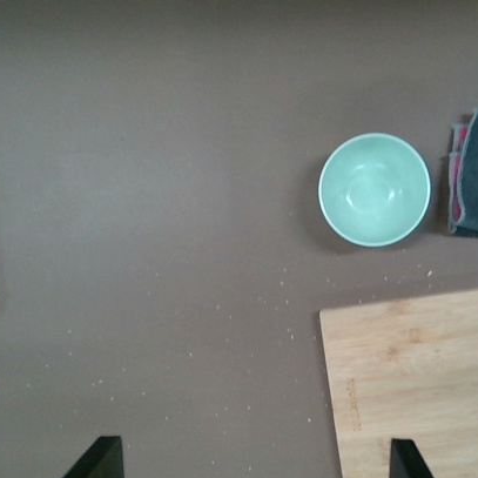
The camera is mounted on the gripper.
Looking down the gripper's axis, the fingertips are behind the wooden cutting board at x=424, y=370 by 37.6 centimetres.
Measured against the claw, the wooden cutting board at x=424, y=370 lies right.
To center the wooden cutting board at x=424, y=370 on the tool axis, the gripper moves 17.6 centimetres right and 8.9 centimetres down.
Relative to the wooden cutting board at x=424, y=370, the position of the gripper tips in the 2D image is lower.
